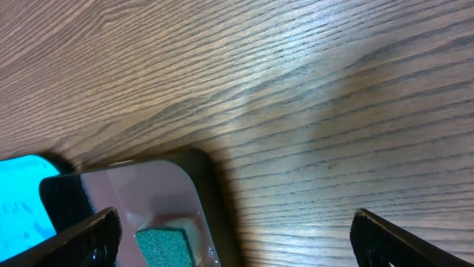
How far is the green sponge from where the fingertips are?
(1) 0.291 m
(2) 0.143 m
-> (2)
